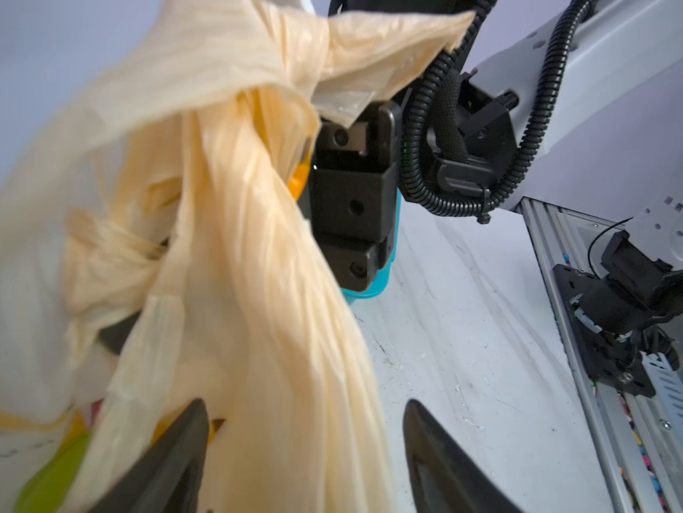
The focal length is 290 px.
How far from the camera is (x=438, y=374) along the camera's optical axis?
0.358m

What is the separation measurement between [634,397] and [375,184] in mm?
488

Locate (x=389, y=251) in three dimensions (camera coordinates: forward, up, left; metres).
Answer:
(0.136, 0.002, -0.021)

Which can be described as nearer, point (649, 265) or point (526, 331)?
point (649, 265)

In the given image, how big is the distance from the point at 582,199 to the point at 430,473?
792 mm

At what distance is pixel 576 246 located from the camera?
0.604 m

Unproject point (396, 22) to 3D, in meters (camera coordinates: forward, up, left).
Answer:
(0.087, 0.065, -0.016)

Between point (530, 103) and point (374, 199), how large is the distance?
12.8 centimetres

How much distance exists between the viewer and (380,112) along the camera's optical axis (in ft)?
0.335

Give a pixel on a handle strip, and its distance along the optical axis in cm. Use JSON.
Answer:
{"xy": [389, 48], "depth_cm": 8.9}

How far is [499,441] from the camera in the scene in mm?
322

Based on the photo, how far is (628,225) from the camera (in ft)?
1.224

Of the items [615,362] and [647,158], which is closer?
[615,362]

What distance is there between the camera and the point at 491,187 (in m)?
0.183

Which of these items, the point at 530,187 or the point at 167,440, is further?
the point at 530,187

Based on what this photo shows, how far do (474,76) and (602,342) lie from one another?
0.417 meters

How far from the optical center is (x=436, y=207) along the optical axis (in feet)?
0.598

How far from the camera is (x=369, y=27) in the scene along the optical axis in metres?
0.084
